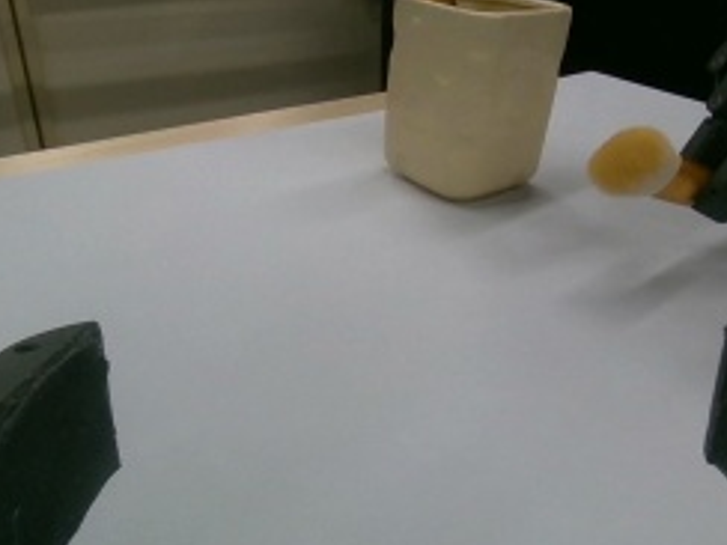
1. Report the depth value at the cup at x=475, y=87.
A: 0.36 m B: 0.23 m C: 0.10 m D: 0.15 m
A
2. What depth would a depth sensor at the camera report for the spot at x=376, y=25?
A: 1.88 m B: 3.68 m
A
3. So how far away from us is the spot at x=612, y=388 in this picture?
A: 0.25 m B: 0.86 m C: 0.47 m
A
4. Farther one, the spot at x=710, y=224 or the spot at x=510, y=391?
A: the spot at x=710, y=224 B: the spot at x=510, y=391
A
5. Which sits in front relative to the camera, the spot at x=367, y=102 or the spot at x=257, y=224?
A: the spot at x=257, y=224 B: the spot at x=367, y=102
A
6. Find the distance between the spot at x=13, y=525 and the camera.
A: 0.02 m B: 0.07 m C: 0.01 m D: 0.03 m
B
